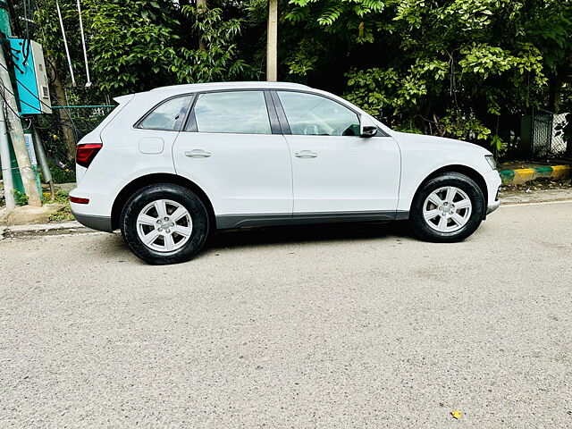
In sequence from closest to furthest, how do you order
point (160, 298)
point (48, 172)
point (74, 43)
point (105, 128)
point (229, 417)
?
point (229, 417)
point (160, 298)
point (105, 128)
point (48, 172)
point (74, 43)

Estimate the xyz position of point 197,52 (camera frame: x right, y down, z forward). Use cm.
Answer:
(-148, -272, 765)

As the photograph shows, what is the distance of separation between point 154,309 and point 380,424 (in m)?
1.91

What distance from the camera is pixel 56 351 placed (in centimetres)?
280

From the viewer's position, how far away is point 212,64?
759 centimetres

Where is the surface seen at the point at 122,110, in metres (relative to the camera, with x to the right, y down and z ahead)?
(-1.57, -1.00, 4.39)

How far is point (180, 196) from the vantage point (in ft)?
14.2

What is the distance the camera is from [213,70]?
748cm

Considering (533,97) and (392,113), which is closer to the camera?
(392,113)

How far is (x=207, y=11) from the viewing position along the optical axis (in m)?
7.77

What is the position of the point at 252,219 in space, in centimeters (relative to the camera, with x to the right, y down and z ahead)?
(-33, 5, 453)

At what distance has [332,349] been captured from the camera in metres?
2.77

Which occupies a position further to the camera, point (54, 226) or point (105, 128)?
point (54, 226)

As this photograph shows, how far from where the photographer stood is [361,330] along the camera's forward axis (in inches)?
119

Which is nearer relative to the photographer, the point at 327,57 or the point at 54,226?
the point at 54,226

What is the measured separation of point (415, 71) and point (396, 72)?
1.49ft

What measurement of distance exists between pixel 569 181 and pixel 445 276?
6.44 metres

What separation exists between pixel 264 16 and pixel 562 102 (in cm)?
863

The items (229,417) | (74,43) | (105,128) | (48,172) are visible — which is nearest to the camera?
(229,417)

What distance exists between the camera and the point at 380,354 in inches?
107

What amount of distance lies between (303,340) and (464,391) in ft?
3.20

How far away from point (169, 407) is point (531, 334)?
226 centimetres

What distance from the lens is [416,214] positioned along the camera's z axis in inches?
193
